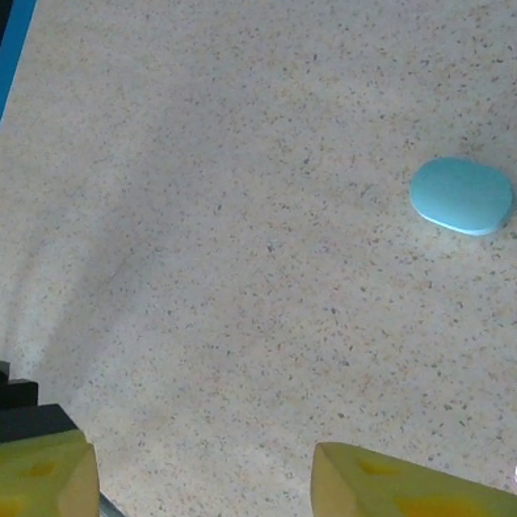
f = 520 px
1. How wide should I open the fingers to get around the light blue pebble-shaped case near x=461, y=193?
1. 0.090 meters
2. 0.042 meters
2
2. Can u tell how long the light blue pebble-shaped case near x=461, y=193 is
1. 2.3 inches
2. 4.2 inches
1
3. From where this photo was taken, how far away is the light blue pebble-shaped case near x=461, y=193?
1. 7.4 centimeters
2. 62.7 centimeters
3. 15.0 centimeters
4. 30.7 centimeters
4
